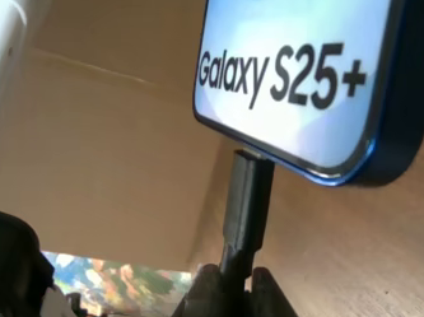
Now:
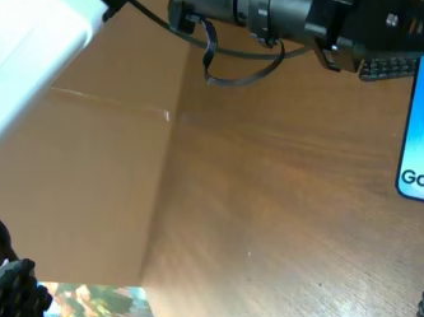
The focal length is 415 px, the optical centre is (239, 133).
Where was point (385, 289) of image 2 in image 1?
out of view
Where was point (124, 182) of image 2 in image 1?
[179, 169]
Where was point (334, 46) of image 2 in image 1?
moved
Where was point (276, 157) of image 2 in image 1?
hidden
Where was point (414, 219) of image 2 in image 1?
out of view
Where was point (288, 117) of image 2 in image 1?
hidden
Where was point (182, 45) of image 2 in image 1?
hidden
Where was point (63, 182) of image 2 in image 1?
[121, 164]
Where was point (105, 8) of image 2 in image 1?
moved
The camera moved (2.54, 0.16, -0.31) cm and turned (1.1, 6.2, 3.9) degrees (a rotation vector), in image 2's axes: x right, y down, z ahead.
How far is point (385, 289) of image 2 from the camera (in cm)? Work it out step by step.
In image 1: out of view, so can't triangulate
Depth by eye ≈ 30.3 cm
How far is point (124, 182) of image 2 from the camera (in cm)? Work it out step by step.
In image 1: (179, 169)
Lens distortion: small
Without the rotation = (179, 169) rotated by (-1.1, -6.2, -3.9) degrees = (135, 184)
Parallax in x = 135 - 124 = 11 px
Pixels from centre = 135 - 239 = -104 px
Depth = (focal length × move right - pixels from centre × move ahead) / parallax = (415 × 2.54 - (-104) × (-0.31)) / 11 = (1054.1 - 32.24) / 11 = 1021.86 / 11 = 92.9 cm
